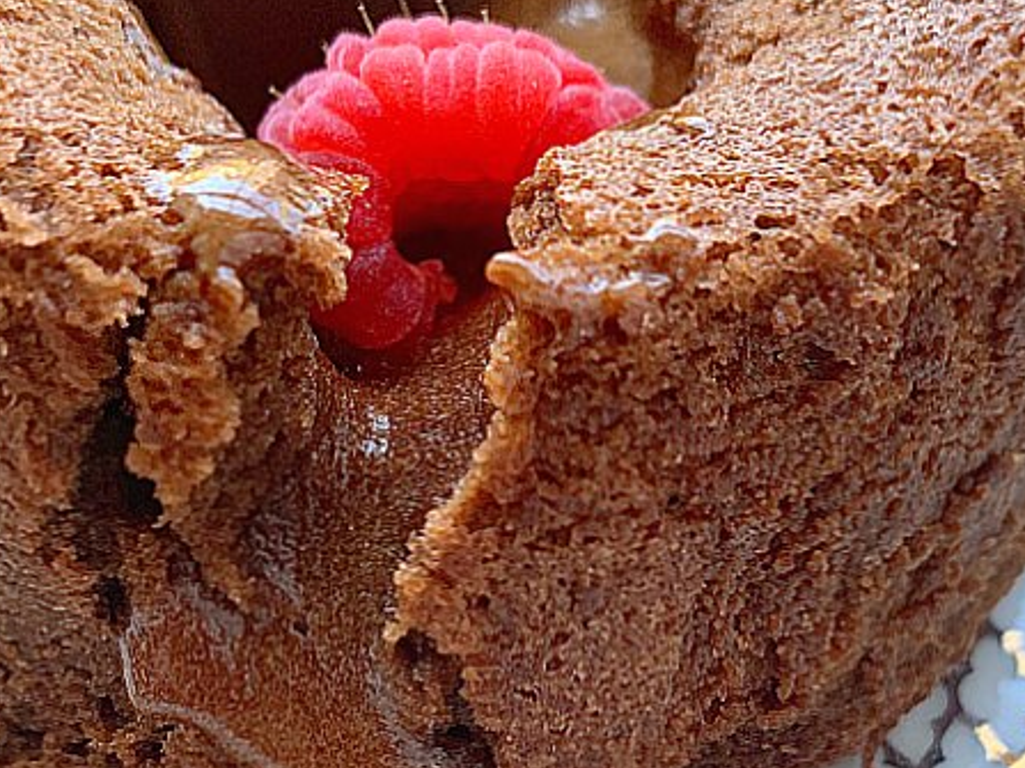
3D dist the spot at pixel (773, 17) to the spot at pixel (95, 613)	2 in
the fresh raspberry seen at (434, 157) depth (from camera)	7 in
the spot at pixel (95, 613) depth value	6 in
